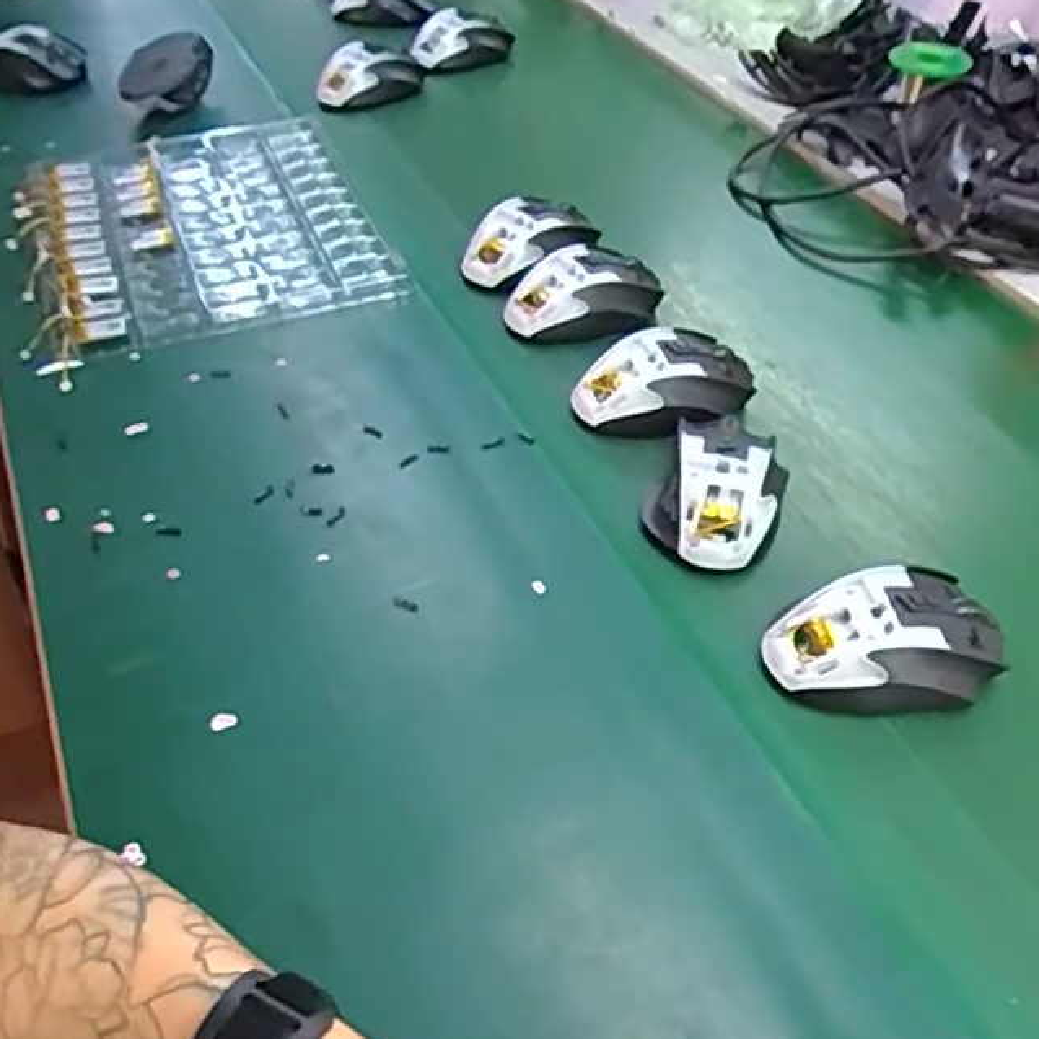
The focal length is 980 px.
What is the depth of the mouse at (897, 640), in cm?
48.6
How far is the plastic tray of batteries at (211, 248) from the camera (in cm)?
78.2
